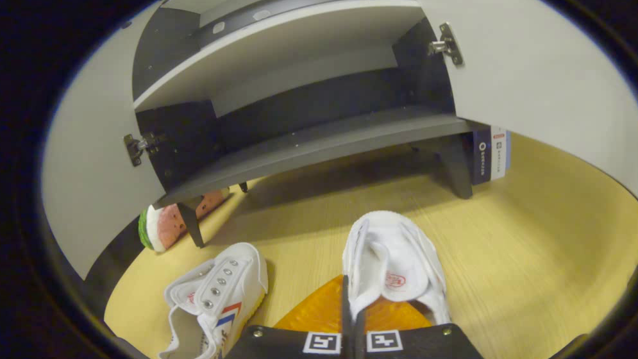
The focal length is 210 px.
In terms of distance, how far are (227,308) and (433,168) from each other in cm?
39.7

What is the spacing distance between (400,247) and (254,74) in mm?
482

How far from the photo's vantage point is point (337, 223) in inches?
11.43

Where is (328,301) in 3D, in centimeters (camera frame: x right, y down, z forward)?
(0.3, 8.0, 10.0)

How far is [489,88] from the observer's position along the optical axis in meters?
0.12

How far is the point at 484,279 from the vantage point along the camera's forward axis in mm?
122

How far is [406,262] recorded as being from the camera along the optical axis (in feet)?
0.43

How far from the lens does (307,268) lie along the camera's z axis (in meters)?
0.23

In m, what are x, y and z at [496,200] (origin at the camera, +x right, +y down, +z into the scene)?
(0.245, 0.030, 0.207)

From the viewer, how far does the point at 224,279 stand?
16.2cm

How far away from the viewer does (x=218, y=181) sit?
0.848 ft

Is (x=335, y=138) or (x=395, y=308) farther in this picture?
(x=335, y=138)

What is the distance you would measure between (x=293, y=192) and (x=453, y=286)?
1.167 feet

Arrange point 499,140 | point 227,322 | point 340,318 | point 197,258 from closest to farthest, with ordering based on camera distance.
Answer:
point 340,318 → point 227,322 → point 499,140 → point 197,258

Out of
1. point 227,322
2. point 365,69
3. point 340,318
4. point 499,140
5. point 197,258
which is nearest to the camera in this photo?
point 340,318

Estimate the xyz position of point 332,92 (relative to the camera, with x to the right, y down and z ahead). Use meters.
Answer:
(0.026, -0.241, 0.464)

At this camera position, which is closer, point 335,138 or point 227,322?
point 227,322

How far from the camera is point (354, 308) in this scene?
0.09 metres

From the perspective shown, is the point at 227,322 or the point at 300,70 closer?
the point at 227,322

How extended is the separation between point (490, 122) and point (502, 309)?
19.6 centimetres

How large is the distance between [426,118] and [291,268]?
0.936 feet

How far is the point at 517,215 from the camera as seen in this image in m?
0.17

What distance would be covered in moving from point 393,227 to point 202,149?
1.569 feet
